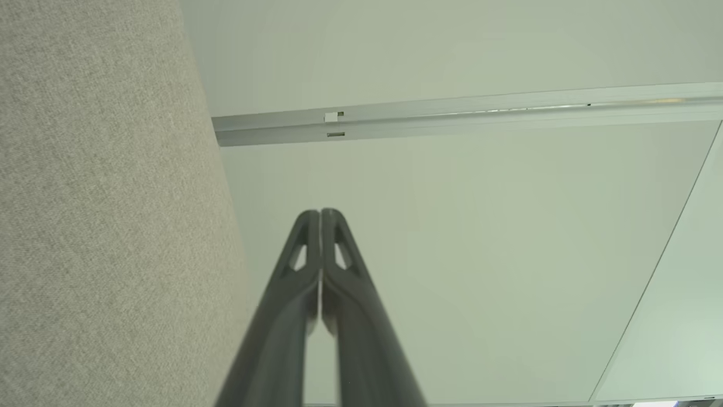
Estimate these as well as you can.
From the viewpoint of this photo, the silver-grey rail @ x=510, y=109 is 29 inches away.
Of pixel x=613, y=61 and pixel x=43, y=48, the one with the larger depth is pixel x=613, y=61.
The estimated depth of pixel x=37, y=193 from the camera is 6 inches.
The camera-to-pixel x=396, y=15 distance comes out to 25 inches.
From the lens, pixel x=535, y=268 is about 38 inches away.
